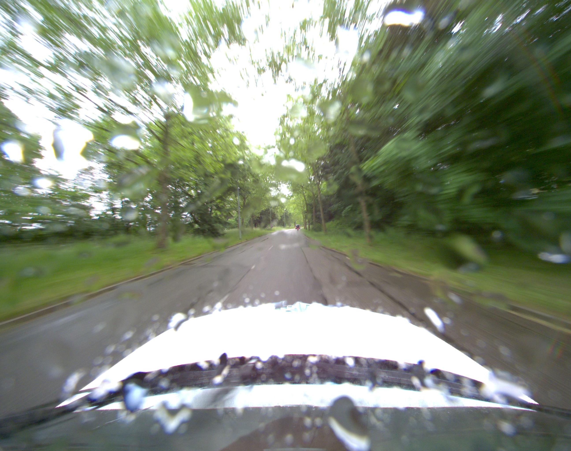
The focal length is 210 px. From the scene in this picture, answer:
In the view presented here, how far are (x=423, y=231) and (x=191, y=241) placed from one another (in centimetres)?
1662

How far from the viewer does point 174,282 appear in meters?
6.47

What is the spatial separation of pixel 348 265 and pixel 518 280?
14.8 ft

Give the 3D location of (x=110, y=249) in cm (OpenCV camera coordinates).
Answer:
(-877, 120, 1044)

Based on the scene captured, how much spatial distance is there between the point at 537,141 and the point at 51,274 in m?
13.7

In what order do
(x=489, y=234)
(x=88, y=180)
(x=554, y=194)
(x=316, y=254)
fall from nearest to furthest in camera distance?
1. (x=554, y=194)
2. (x=489, y=234)
3. (x=316, y=254)
4. (x=88, y=180)

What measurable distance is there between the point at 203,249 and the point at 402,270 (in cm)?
1204

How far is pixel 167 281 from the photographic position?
6.70 meters

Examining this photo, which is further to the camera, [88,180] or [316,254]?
[88,180]

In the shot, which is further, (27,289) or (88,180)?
(88,180)

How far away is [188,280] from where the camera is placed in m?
6.34

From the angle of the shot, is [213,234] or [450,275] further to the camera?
[213,234]

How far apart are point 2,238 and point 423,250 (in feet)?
117

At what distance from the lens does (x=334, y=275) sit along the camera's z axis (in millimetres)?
6607

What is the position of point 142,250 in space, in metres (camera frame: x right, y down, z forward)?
(-7.95, 1.39, 11.59)

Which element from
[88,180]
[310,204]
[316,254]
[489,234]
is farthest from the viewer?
[310,204]

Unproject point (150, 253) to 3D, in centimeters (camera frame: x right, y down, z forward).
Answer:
(-747, 154, 1149)

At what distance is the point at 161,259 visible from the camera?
34.1ft

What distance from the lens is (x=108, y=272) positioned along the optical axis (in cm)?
695

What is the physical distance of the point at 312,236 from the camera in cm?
2376

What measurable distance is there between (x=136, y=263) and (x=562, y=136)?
1249 centimetres

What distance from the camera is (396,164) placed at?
5887 millimetres

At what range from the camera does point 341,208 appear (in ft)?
62.2
